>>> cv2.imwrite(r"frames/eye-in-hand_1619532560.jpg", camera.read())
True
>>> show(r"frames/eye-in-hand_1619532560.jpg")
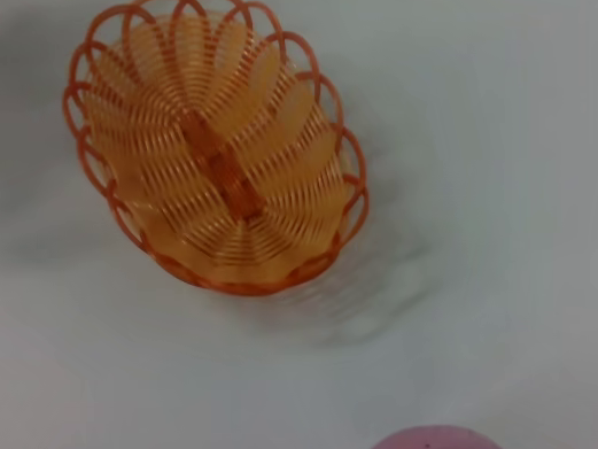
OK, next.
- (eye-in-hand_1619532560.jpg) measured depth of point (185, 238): 34.0 centimeters
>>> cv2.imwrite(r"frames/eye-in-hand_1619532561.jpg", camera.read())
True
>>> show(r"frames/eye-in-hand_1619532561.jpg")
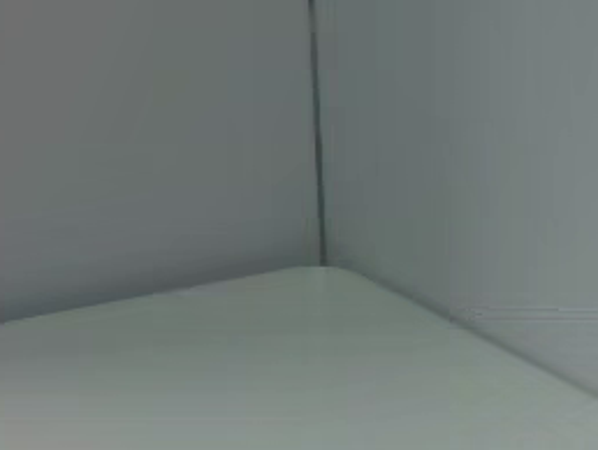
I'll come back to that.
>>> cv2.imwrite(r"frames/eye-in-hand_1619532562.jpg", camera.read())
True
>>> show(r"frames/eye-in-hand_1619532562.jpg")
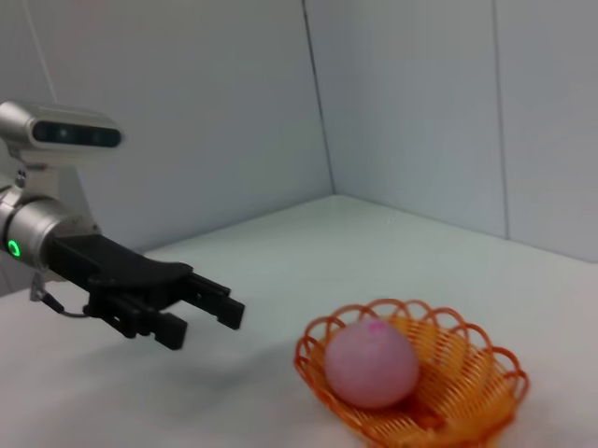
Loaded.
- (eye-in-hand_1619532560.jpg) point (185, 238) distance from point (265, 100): 8.8 centimeters
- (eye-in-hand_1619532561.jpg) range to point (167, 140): 77.0 centimeters
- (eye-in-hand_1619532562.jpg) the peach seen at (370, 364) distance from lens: 37.9 centimeters
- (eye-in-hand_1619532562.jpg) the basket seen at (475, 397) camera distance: 37.6 centimeters
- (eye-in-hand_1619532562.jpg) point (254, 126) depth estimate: 91.2 centimeters
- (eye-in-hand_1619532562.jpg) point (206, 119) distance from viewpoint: 87.6 centimeters
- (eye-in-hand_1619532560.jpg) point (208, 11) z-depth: 37.7 centimeters
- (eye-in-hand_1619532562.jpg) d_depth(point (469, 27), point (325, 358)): 20.2 centimeters
